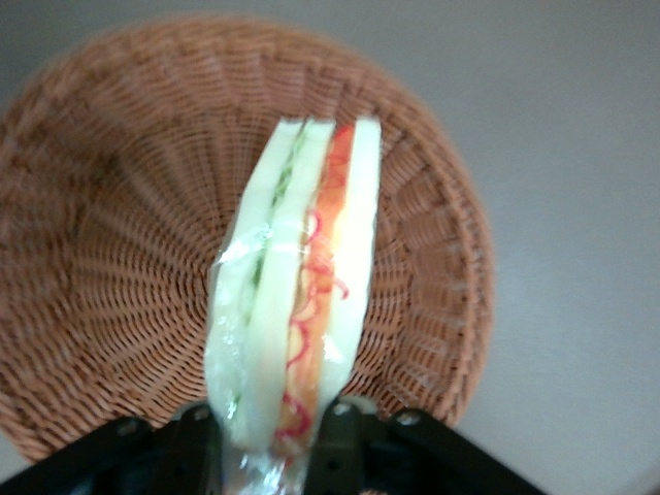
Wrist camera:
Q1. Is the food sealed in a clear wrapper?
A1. Yes, it is

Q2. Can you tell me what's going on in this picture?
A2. A black gripper is holding a plastic-wrapped sandwich over a round brown wicker basket on a plain grey surface.

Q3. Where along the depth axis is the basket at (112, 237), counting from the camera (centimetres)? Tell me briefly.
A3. It's 24.8 centimeters away.

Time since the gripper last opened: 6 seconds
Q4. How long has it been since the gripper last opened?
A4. 6 seconds

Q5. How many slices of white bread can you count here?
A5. Three

